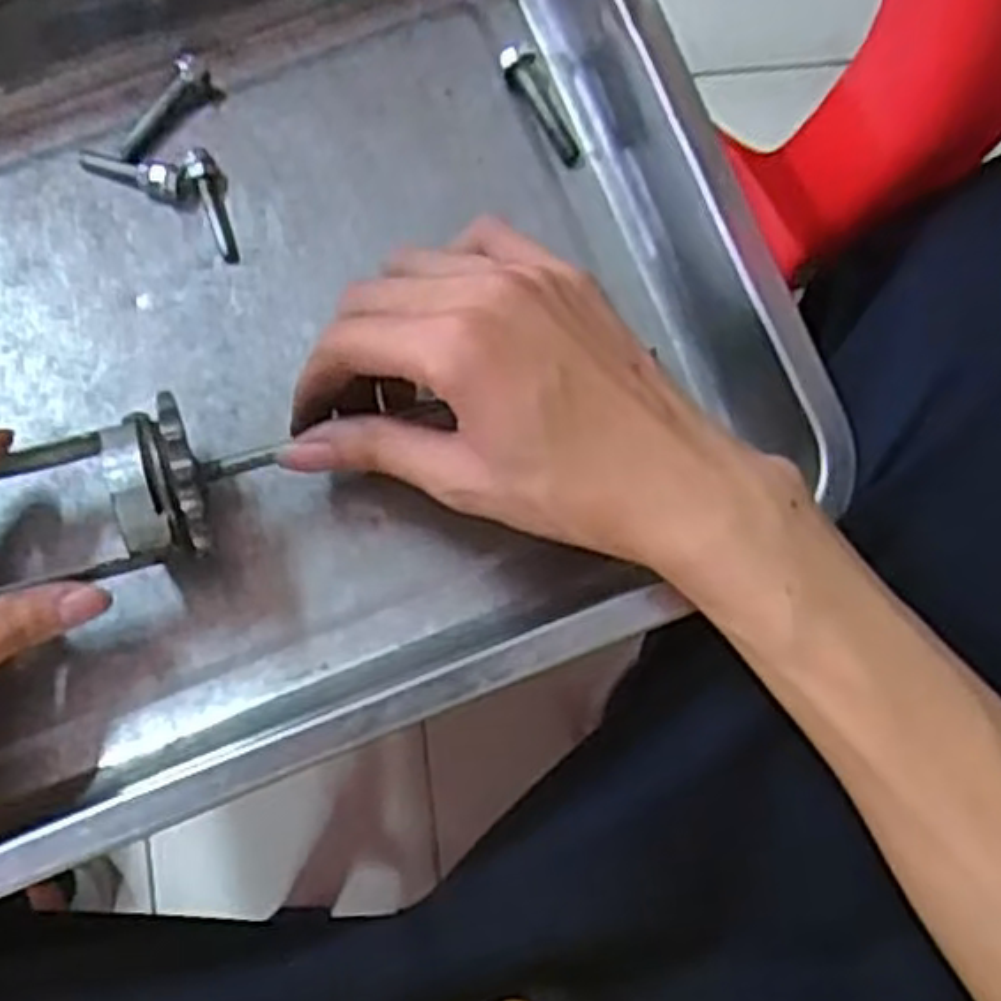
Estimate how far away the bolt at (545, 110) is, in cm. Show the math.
Edge pixels: (510, 46), (572, 169)
Real size ≈ 5.1 cm
Size in the image = √((572 − 510)² + (169 − 46)²) = 138 px
Focal length ≈ 1160 px
Distance = focal length × real size ÷ size in the image = 1160 × 5.1 ÷ 138 = 42.9 cm
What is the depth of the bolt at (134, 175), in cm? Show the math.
Edge pixels: (78, 157), (191, 195)
Real size ≈ 4.4 cm
Size in the image = √((191 − 78)² + (195 − 157)²) = 119 px
Distance = focal length × real size ÷ size in the image = 1160 × 4.4 ÷ 119 = 42.9 cm
